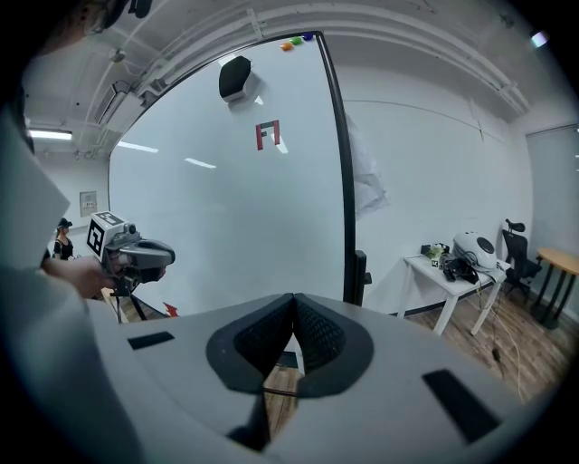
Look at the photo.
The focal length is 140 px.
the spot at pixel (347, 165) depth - 22.0 cm
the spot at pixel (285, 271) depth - 28.1 cm
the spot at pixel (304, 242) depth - 26.3 cm
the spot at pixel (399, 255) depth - 109.5 cm
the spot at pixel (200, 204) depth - 28.6 cm
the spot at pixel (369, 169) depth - 23.8 cm
